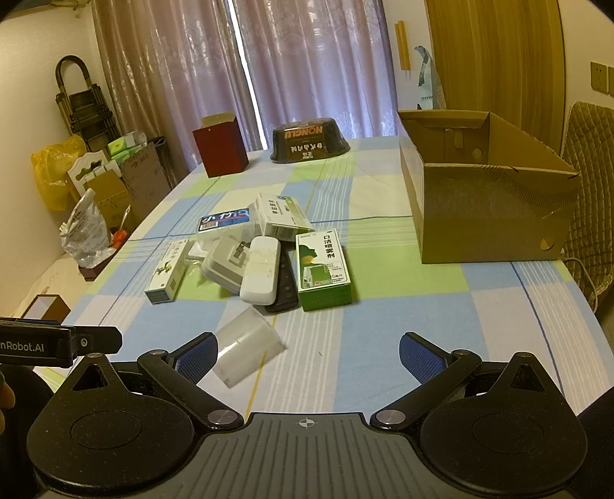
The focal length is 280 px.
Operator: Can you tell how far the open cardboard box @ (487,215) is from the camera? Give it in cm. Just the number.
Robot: 27.2
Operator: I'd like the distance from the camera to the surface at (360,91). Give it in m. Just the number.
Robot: 1.353
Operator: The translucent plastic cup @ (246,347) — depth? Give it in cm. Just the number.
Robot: 28.8
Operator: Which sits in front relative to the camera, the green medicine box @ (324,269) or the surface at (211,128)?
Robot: green medicine box @ (324,269)
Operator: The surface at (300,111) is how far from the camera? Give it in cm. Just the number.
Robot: 149.6
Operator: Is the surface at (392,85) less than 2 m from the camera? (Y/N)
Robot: Y
